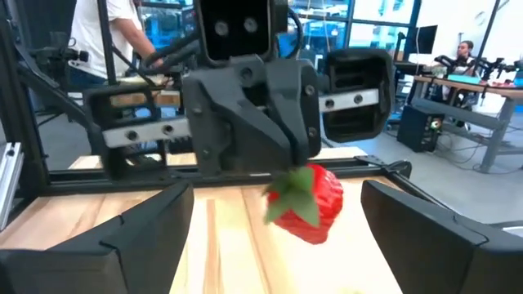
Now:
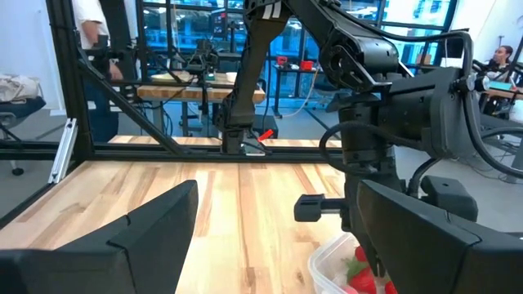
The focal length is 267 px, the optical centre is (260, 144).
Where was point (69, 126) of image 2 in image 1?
[11, 153]
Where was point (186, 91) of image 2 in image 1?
[161, 96]
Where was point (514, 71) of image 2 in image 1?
[479, 65]
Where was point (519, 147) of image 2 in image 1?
[490, 138]
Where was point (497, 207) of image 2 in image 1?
[476, 197]
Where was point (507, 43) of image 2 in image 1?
[467, 39]
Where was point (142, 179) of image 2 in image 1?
hidden
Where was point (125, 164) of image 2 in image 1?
[95, 198]
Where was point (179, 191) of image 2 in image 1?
on the gripper
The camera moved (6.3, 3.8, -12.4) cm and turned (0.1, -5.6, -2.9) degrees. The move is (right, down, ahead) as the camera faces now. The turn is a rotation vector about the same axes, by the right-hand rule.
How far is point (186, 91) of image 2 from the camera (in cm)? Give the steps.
In image 1: (161, 96)
Lens distortion: small
With the camera's turn undone = (161, 96) rotated by (-0.1, 5.6, 2.9) degrees = (192, 94)
Shift in x = 192 − 186 = 6 px, too small to triangulate
Depth ≈ 161.5 cm
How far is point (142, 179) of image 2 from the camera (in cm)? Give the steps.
In image 1: hidden, so can't triangulate
Depth ≈ 58.1 cm
